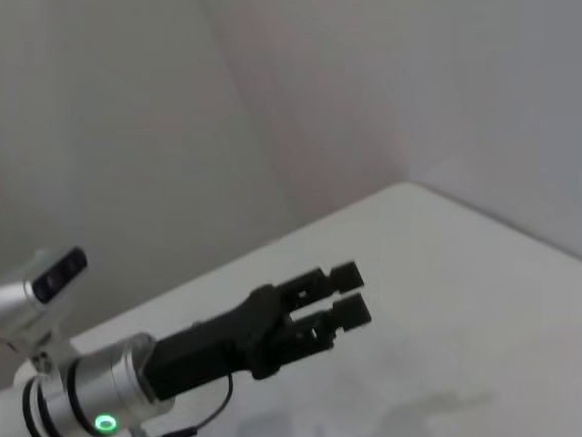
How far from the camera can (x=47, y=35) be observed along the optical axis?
3.583 ft

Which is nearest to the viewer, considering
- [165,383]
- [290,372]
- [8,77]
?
[165,383]

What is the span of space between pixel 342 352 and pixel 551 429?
203 mm

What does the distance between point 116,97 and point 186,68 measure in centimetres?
14.4

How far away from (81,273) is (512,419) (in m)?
0.333

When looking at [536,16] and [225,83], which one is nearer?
[536,16]

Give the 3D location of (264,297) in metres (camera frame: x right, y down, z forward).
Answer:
(-0.019, 0.056, 0.429)

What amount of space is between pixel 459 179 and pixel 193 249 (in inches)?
28.49

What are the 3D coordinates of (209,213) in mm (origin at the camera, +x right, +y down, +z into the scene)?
(-173, -11, 1302)

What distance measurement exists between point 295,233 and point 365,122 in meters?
0.187

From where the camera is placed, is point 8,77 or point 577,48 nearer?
point 577,48

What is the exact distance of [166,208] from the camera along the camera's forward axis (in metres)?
1.265

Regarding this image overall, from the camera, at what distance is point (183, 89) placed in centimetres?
120.5

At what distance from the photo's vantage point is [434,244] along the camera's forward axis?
0.696 m

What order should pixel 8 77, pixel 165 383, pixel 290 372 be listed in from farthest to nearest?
pixel 8 77 → pixel 290 372 → pixel 165 383

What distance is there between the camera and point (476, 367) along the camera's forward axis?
1.663ft

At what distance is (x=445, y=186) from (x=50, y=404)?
1.719 ft

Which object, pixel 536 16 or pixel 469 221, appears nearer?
pixel 536 16

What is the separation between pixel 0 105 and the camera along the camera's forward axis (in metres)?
1.094

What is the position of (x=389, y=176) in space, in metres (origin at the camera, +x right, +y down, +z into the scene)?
(0.143, -0.061, 0.899)

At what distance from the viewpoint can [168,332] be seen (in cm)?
73.2

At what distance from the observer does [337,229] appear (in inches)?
32.09

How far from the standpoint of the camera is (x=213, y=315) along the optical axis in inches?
28.69
